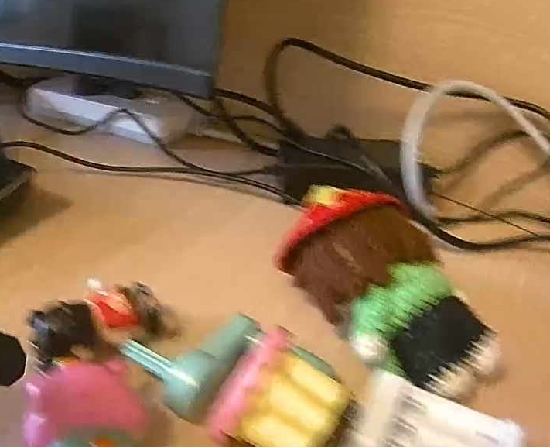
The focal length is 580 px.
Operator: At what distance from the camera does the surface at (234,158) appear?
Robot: 19 inches.
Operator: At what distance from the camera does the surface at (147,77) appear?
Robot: 14 inches.
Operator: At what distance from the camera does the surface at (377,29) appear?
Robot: 17 inches.
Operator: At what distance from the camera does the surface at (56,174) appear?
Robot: 17 inches.
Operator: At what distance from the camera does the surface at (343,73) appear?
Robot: 18 inches.
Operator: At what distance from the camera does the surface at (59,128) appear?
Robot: 20 inches.
